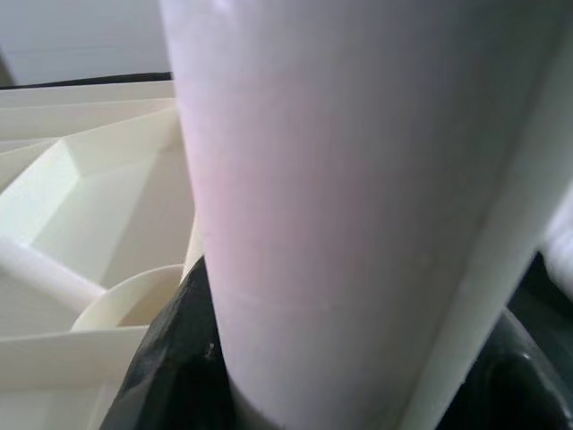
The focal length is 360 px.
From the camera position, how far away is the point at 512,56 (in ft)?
0.13

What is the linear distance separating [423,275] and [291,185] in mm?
23

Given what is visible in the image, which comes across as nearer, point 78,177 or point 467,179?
point 467,179

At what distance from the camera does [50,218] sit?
0.652 ft

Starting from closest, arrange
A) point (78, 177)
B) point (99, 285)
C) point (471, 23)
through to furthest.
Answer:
1. point (471, 23)
2. point (99, 285)
3. point (78, 177)

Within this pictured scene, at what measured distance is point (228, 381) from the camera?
6.2 cm

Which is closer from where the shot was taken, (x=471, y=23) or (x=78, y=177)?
(x=471, y=23)

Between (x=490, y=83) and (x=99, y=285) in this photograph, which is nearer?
(x=490, y=83)

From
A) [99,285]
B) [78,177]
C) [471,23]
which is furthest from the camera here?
[78,177]

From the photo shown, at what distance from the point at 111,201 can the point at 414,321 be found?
0.657 ft

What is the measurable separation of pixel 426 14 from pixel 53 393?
0.14m

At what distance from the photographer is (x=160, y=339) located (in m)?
0.06

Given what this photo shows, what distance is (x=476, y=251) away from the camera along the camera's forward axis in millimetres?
52

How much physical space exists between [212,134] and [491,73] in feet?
0.11

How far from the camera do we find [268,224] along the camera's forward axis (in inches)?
1.95

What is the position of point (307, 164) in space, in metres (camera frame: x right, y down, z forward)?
(0.003, -0.005, 0.043)

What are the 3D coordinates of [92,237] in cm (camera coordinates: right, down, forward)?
(-9.7, 1.4, 18.2)

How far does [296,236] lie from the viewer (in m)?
0.05

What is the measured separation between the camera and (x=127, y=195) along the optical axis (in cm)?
21.7

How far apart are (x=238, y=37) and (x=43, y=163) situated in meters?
0.25

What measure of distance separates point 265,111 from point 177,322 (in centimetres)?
3.9

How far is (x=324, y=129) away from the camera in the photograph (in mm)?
41

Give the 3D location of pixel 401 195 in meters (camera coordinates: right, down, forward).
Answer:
(0.014, -0.002, 0.044)
